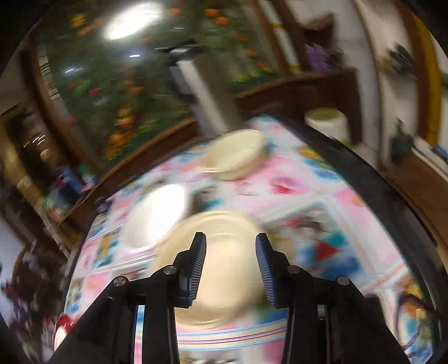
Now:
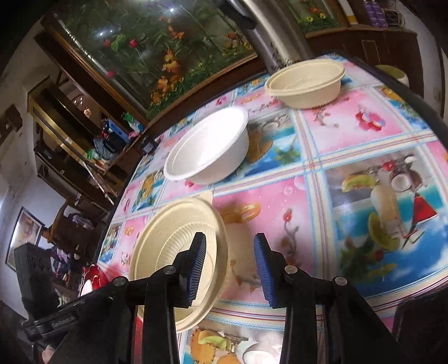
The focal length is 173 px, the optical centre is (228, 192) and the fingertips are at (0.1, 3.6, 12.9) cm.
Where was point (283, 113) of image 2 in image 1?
[214, 185]
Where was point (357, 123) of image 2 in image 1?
[272, 188]
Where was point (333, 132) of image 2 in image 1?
[251, 200]
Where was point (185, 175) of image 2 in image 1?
[137, 248]
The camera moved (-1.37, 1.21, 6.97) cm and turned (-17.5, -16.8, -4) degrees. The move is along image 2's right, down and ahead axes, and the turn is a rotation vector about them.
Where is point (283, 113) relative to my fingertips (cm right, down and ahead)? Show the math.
In image 1: (214, 185)
Lens distortion: too large to triangulate
Depth ≈ 26.0 cm
Right of the camera ≈ 9.3 cm
Down from the camera ≈ -13.4 cm
Offset = (right, down, depth) - fingertips = (9.3, -13.4, 26.0) - (0.1, 3.6, 12.9) = (9.2, -17.0, 13.1) cm
Would closing now pinch that exact spot? no
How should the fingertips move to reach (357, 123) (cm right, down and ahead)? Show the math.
In image 1: (272, 188)
Lens distortion: too large to triangulate
Depth ≈ 16.2 cm
Right of the camera ≈ 16.6 cm
Down from the camera ≈ -9.0 cm
Offset = (right, down, depth) - fingertips = (16.6, -9.0, 16.2) - (0.1, 3.6, 12.9) = (16.5, -12.6, 3.3) cm
Would closing now pinch that exact spot? no
